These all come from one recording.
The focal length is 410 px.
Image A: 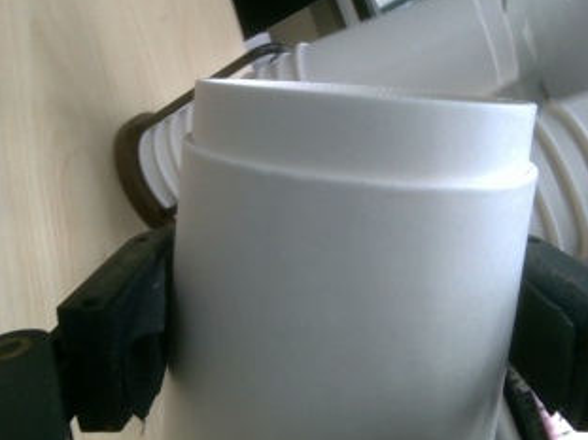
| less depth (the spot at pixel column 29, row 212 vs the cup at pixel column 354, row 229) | cup at pixel column 354, row 229 |
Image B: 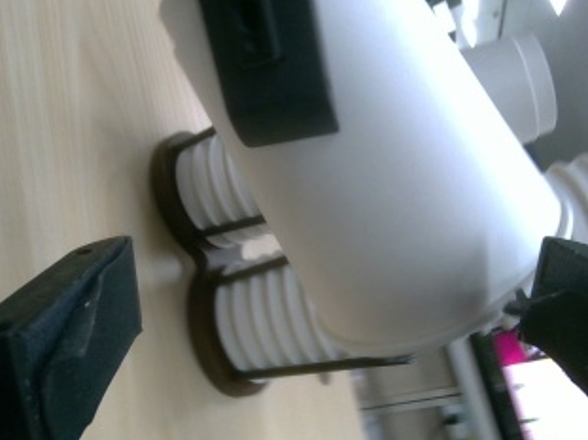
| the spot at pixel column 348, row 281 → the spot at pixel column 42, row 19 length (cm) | 24.4 |
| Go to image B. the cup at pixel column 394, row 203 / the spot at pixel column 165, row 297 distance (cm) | 19.3 |
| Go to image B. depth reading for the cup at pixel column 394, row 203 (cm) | 10.1 |
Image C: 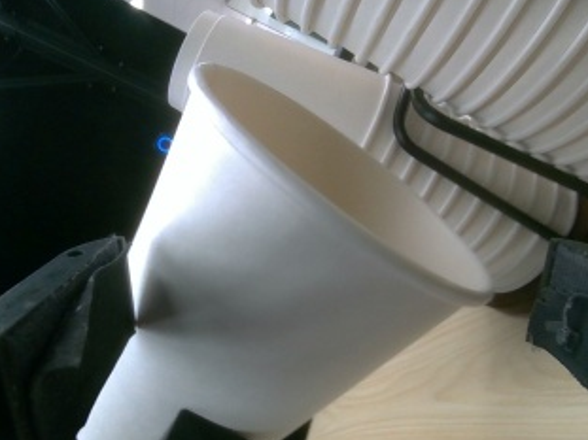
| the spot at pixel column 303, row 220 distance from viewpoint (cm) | 6.2 |
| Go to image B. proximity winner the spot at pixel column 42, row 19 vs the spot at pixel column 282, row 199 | spot at pixel column 282, row 199 |
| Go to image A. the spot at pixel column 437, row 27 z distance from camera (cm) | 21.8 |
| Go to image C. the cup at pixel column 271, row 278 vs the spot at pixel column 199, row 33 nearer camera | cup at pixel column 271, row 278 |
